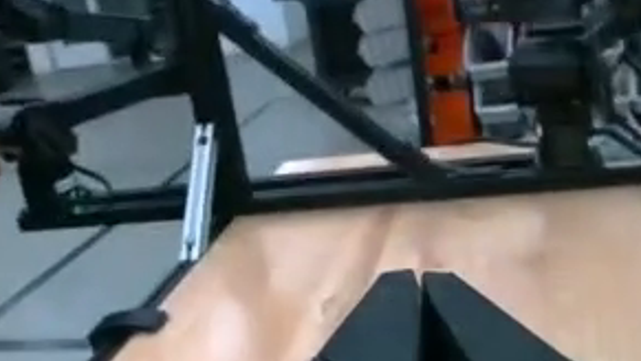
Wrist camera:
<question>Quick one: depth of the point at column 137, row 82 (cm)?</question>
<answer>79.3 cm</answer>
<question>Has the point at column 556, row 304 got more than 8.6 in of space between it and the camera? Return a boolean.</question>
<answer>true</answer>
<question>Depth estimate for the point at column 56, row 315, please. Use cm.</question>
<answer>255.2 cm</answer>
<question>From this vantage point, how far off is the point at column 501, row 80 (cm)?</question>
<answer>227.9 cm</answer>
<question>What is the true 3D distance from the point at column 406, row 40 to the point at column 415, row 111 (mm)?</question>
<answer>284 mm</answer>
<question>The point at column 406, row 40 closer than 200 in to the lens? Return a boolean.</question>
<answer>true</answer>
